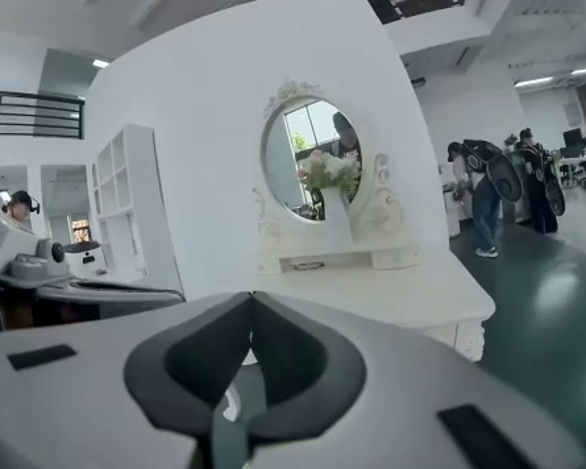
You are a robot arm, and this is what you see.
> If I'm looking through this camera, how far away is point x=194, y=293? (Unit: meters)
I'd say 1.289 m.
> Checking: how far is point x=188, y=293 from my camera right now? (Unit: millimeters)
Close to 1306 mm.
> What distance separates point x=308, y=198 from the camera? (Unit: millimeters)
Maybe 882 mm.
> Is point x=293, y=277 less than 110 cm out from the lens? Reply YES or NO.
YES.
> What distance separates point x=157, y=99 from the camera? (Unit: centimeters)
I'd estimate 101.9 cm.
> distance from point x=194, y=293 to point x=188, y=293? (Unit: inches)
2.2 in
